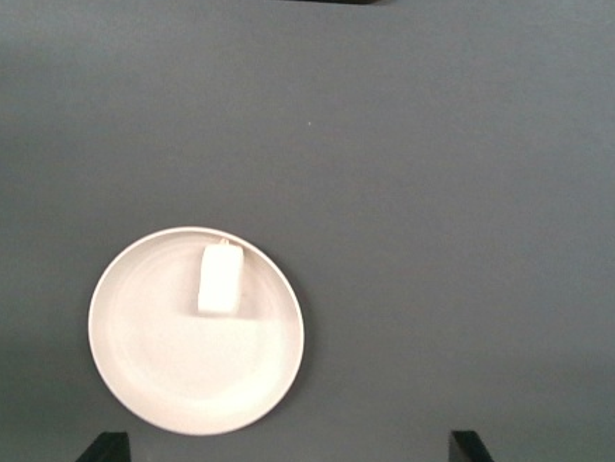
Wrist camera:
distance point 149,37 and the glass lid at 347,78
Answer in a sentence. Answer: I don't see the glass lid anywhere in the frame.
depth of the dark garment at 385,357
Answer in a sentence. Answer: There isn't a dark garment in this view.
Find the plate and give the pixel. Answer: 164,357
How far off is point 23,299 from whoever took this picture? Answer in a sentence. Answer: I'd estimate 20.4 inches.
